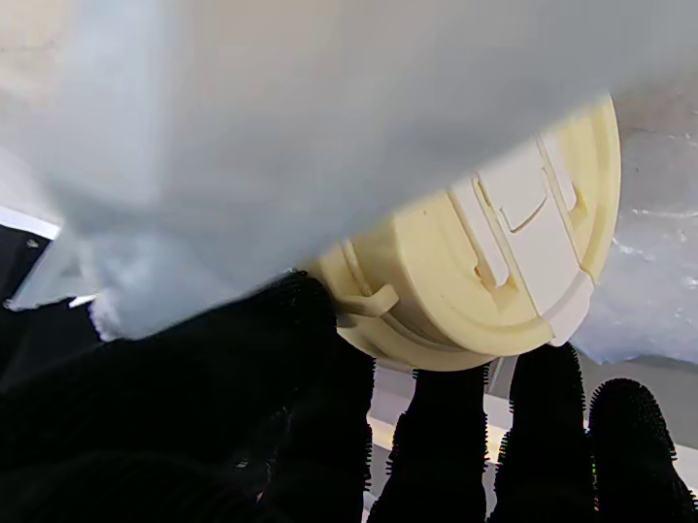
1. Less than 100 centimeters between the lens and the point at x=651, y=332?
yes
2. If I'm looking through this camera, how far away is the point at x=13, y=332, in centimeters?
Roughly 24.6 centimeters from the viewpoint.
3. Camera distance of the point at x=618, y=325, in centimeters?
Maybe 41.9 centimeters.
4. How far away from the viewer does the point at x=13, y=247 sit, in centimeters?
25.4 centimeters or so.
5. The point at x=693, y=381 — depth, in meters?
Looks like 0.447 meters.
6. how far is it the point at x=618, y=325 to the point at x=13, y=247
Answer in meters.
Straight line: 0.411 meters.
